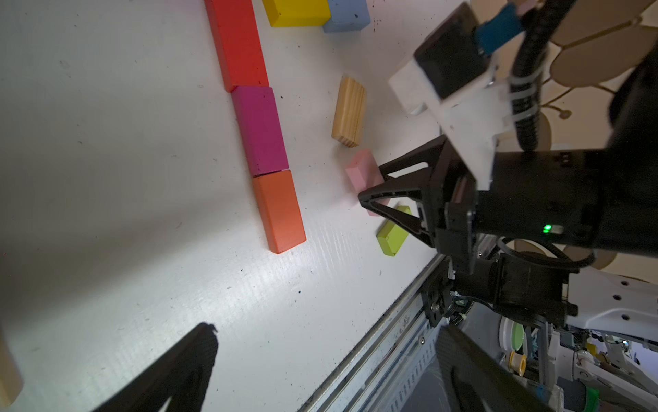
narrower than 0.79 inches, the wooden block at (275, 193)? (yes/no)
No

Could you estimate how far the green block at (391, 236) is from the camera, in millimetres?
275 millimetres

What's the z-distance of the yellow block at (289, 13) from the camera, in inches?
7.4 inches

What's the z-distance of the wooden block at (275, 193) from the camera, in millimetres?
182 millimetres

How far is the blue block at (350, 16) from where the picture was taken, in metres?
0.231 metres

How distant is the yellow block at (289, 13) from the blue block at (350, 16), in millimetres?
76 millimetres

